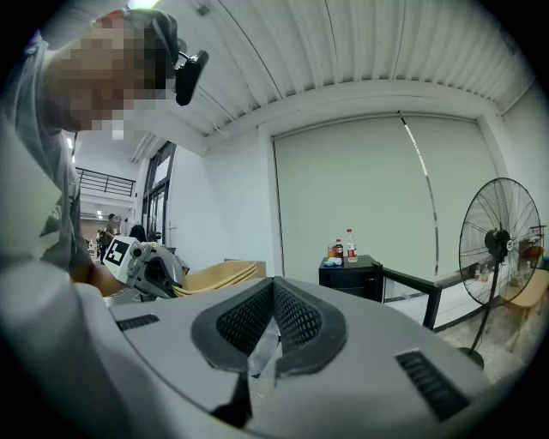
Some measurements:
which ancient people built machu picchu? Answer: the inca built machu picchu in the 15th century.
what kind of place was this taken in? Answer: an indoor room with white walls
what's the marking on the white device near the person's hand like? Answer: it's a black and white square marker.
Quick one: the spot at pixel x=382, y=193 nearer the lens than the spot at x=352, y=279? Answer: nope
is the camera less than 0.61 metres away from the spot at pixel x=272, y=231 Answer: nope
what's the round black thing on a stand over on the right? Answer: it's a standing fan with a wire cage.
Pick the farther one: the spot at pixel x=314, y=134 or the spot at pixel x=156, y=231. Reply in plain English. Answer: The spot at pixel x=156, y=231 is farther.
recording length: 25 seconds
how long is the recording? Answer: 25 seconds
